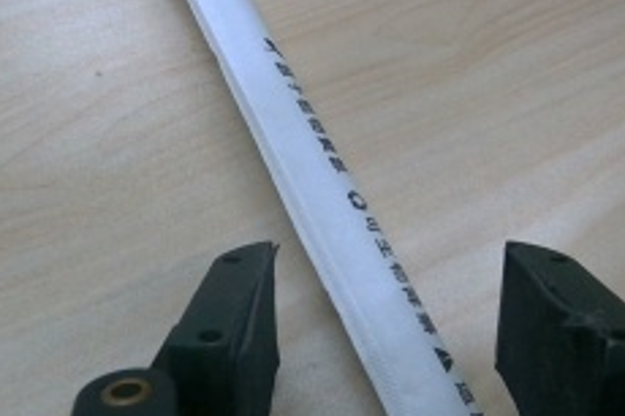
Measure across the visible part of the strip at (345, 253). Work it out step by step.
Real size: about 1.2 cm
Edge pixels: (318, 267), (384, 235)
Apparent size = sqrt((384 - 318)^2 + (267 - 235)^2) = 73 px
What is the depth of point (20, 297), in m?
0.12
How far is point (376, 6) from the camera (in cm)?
15.9
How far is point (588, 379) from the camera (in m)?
0.07
